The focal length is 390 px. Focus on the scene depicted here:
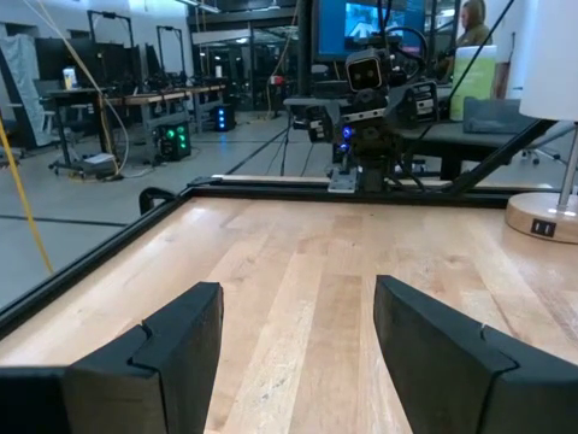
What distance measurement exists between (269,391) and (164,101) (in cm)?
501.1

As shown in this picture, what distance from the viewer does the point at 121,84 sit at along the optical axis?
4.520 metres

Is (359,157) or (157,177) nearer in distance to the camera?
(359,157)

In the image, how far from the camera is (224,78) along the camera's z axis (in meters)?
5.636

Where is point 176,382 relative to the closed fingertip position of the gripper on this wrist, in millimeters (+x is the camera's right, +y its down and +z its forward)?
(-21, 8, -45)

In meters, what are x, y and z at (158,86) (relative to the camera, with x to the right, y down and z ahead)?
(-1.697, -1.693, 4.945)

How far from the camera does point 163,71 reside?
16.601 ft

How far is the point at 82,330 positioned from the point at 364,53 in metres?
0.502

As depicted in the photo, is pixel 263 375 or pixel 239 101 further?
pixel 239 101

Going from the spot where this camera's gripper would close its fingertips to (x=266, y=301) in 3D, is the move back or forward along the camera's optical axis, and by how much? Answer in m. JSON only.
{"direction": "forward", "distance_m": 0.323}

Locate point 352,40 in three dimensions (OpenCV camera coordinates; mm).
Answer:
(196, -556, 1248)

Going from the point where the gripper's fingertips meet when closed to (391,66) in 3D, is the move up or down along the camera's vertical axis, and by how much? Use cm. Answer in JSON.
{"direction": "up", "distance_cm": 23.8}

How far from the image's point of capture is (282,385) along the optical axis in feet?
1.037

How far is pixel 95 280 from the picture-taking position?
0.479 metres

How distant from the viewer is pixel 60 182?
4.164 m

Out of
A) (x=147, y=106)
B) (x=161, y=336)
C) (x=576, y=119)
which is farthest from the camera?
(x=147, y=106)

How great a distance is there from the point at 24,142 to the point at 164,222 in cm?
564.6

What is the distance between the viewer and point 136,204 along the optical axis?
3407 millimetres

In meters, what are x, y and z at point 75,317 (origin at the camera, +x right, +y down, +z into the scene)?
(-0.231, 0.109, 0.403)

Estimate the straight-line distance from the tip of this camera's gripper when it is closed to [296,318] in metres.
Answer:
0.306

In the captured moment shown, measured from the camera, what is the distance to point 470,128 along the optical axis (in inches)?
40.88

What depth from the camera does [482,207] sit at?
0.706m

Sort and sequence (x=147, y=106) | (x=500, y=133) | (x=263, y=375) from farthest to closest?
(x=147, y=106), (x=500, y=133), (x=263, y=375)

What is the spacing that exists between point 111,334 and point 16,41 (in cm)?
563.5

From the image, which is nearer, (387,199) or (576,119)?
(576,119)

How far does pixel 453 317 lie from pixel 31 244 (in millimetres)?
3227

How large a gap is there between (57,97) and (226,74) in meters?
2.388
